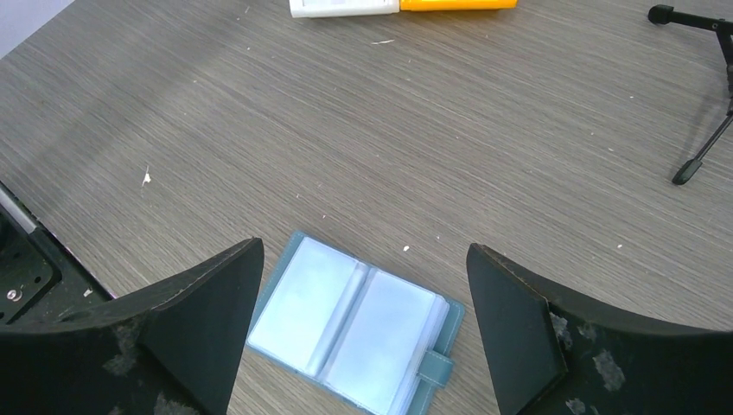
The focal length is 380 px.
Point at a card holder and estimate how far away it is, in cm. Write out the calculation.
Location: (352, 328)
Endpoints: (329, 391), (383, 271)
Apparent size = sqrt((383 - 329)^2 + (391 - 271)^2) = 132 px
True size ≈ 9.8 cm
Distance from the camera = focal length * true size / apparent size = 380 * 9.8 / 132 = 28.2 cm
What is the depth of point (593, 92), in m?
0.360
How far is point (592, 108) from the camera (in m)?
0.353
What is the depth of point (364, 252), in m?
0.326
